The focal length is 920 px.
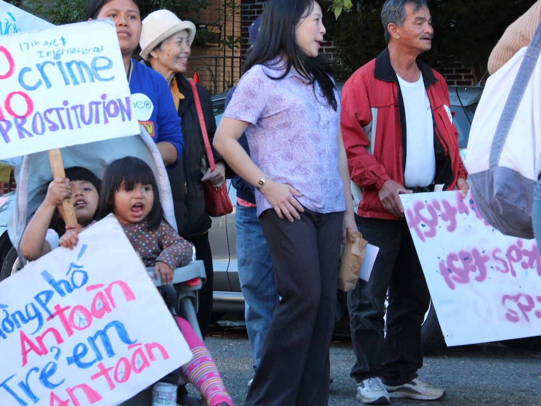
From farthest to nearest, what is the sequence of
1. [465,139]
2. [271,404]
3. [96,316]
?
1. [465,139]
2. [271,404]
3. [96,316]

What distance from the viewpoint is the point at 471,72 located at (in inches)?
451

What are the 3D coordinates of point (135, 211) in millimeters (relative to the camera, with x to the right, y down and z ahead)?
(-554, 36, 3762)

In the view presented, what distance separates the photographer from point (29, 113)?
3.43 metres

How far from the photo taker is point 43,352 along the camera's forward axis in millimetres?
3342

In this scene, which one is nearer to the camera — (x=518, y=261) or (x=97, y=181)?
(x=97, y=181)

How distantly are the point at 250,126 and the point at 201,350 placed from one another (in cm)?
117

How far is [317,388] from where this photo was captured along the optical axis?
4252mm

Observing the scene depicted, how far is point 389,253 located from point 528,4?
18.1 ft

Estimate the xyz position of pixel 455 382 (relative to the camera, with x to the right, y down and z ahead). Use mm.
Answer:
(1100, 1069, 5519)

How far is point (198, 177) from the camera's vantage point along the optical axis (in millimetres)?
4764

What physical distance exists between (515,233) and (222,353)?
3.97 meters

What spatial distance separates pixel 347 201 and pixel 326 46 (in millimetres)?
9028

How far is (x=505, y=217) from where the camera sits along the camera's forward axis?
8.80 feet

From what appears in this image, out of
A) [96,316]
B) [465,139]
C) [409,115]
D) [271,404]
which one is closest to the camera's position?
[96,316]

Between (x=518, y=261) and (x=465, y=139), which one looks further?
(x=465, y=139)

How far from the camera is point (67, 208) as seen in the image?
346cm

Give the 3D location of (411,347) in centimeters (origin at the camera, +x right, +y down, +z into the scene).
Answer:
(77, 79, 507)

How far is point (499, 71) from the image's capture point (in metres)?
2.86

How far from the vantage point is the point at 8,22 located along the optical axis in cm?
456

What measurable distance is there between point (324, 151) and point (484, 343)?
10.3 feet

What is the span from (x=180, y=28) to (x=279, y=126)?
1.19 meters

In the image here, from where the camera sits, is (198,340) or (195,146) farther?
(195,146)
